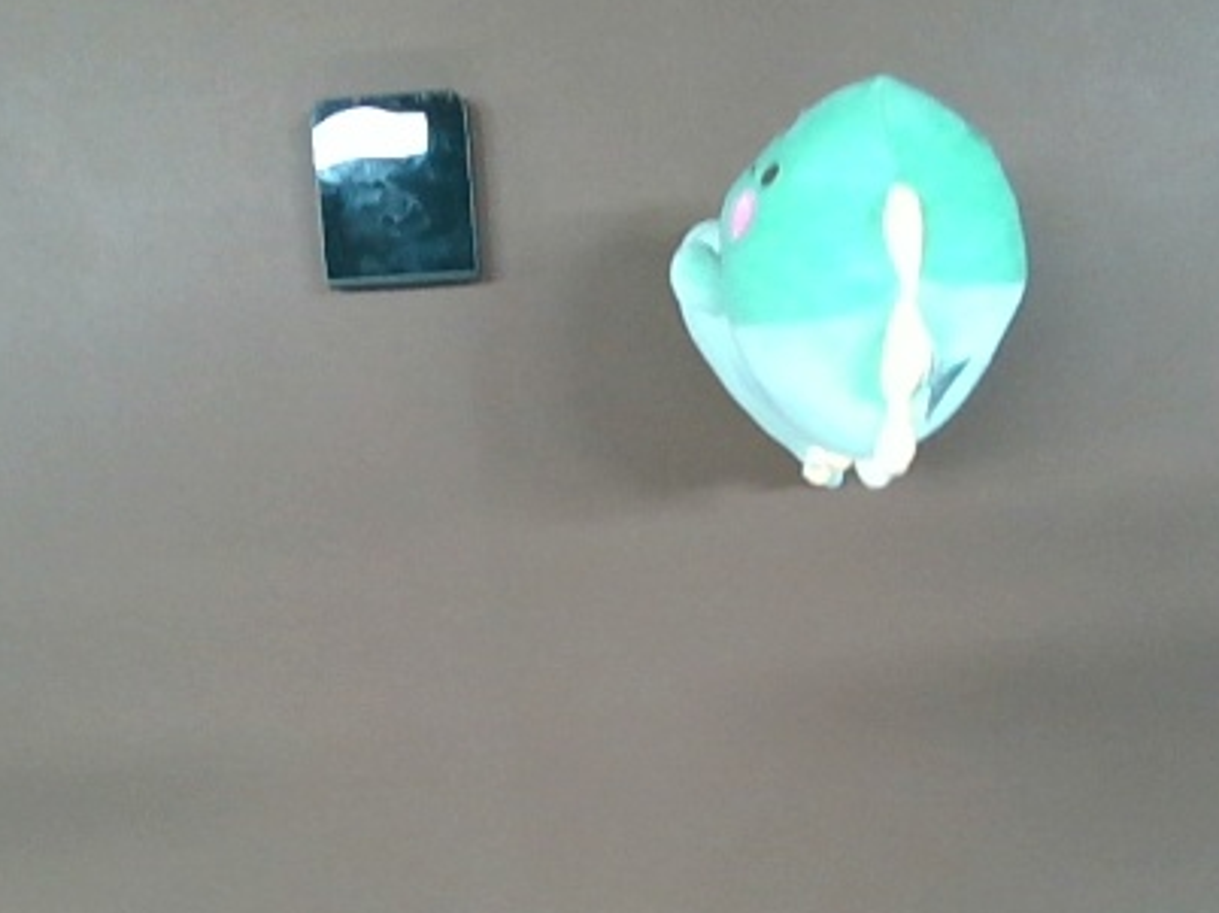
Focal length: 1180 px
<question>Relative to the black glossy phone, is the camera's pointing error a leftward one?</question>
<answer>no</answer>
<question>After mirroring the image left-to-right, would the black glossy phone sit to the left or right of the pale green soft toy?</question>
<answer>right</answer>
<question>Sharing only one half of the picture, right or left, which half would mostly leave out the pale green soft toy?</question>
<answer>left</answer>
